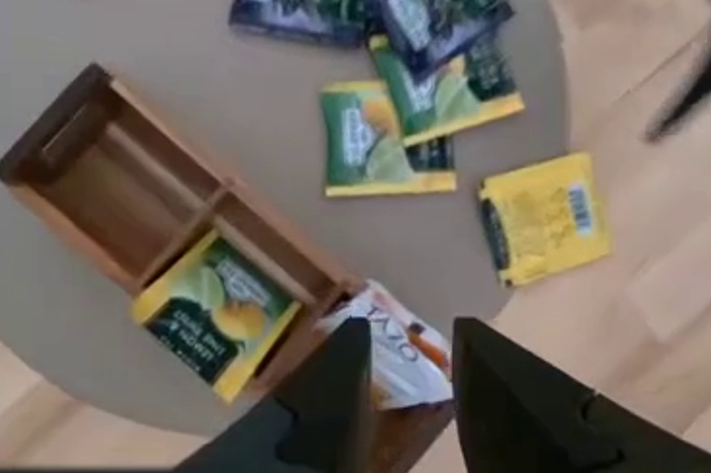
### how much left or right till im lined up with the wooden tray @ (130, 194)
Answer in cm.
left 13.5

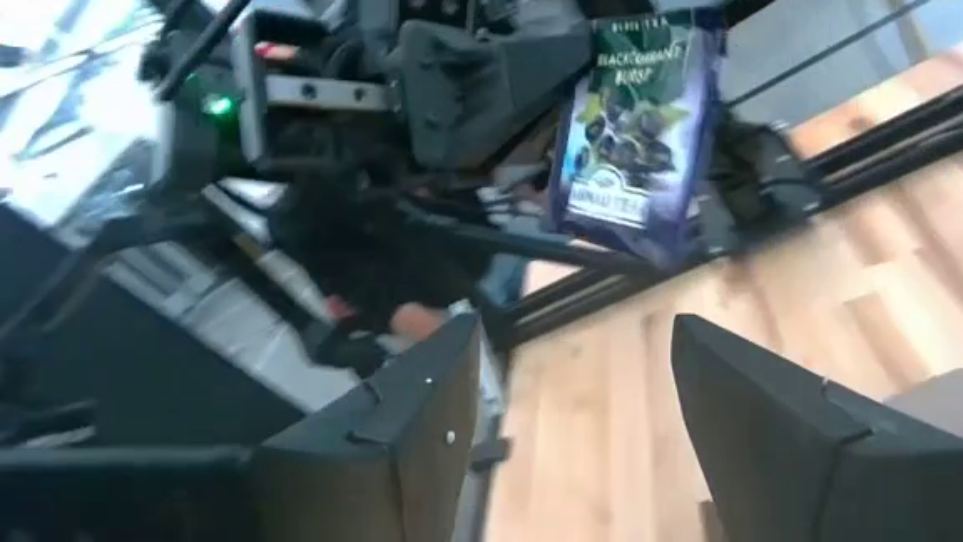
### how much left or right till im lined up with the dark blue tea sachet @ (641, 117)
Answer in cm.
right 2.5

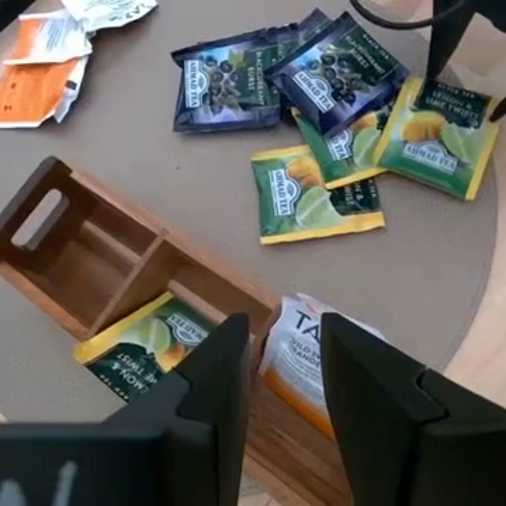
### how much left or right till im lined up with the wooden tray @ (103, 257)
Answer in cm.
left 10.4

